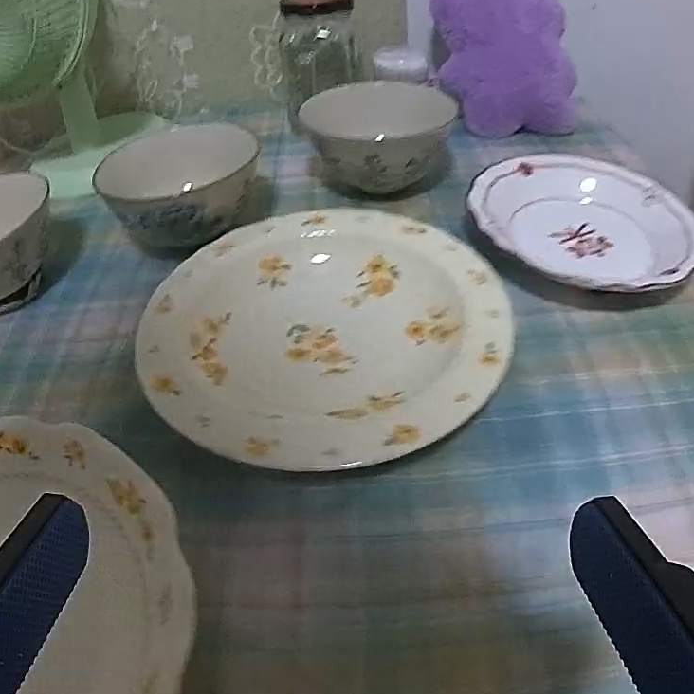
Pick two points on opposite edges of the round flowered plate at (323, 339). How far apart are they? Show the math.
True size ~ 20.2 cm
Edge pixels: (135, 359), (513, 323)
Size in pixels = sqrt((513 - 135)**2 + (359 - 323)**2) = 380 px
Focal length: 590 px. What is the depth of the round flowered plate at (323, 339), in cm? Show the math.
Distance = focal length * true size / size in pixels = 590 * 20.2 / 380 = 31.4 cm
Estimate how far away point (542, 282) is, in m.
0.371
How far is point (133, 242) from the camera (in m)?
0.447
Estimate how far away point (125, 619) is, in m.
0.216
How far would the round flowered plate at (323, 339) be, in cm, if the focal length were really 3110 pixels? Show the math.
Distance = focal length * true size / size in pixels = 3110 * 20.2 / 380 = 165.3 cm
